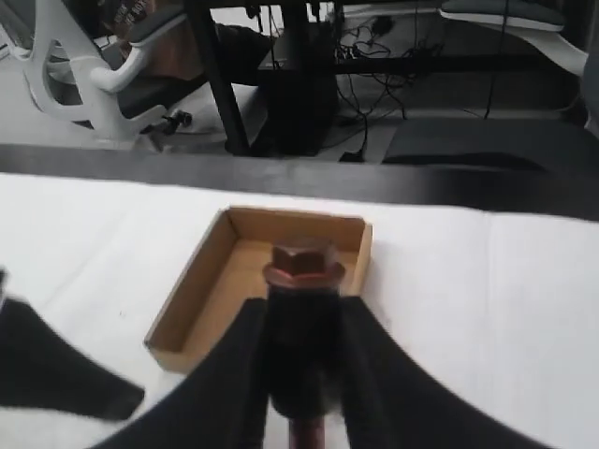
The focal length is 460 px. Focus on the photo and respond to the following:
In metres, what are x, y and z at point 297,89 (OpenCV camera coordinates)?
(-0.012, -0.410, 1.631)

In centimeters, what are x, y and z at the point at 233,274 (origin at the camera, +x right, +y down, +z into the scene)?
(-6.5, 6.8, 44.6)

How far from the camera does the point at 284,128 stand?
1.760 meters

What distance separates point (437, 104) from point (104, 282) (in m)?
1.672

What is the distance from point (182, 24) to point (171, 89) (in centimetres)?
22.1

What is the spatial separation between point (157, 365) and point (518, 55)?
2018 mm

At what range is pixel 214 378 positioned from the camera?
0.080m

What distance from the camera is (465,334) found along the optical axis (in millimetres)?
365

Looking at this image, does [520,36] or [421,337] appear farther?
[520,36]

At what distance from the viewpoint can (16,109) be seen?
2.525 metres

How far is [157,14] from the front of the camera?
4.491 ft

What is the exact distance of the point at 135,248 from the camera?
0.496m

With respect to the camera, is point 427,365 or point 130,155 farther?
point 130,155

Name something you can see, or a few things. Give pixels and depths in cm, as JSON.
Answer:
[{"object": "cardboard box", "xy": [192, 285], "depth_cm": 40.8}]

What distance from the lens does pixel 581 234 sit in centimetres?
42.0

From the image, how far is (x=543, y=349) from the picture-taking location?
1.141ft

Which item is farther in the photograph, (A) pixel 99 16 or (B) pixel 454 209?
(A) pixel 99 16

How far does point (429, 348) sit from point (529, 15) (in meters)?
0.877
